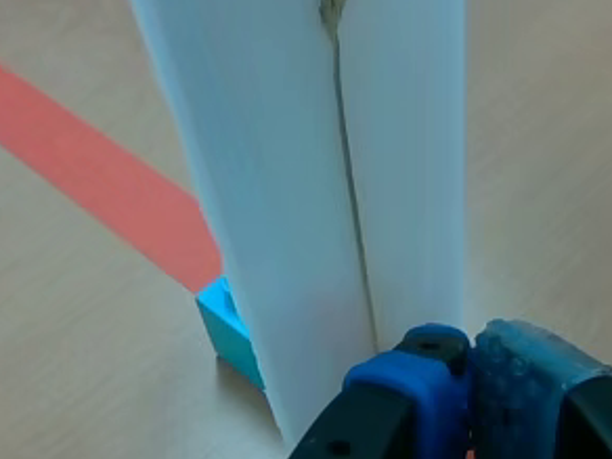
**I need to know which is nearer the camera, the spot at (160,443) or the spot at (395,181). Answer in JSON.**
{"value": "spot at (395,181)"}

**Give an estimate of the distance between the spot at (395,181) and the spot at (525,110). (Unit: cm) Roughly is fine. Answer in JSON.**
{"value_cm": 12}

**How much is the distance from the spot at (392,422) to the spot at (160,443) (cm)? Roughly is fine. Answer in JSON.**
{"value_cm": 9}

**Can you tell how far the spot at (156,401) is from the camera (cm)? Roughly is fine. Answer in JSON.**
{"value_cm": 18}

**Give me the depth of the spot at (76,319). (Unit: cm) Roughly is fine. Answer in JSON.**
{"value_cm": 19}

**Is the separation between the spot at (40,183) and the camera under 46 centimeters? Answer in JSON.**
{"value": true}

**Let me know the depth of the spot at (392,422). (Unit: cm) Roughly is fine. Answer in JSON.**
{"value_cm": 9}

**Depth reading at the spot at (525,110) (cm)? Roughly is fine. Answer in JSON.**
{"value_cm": 22}

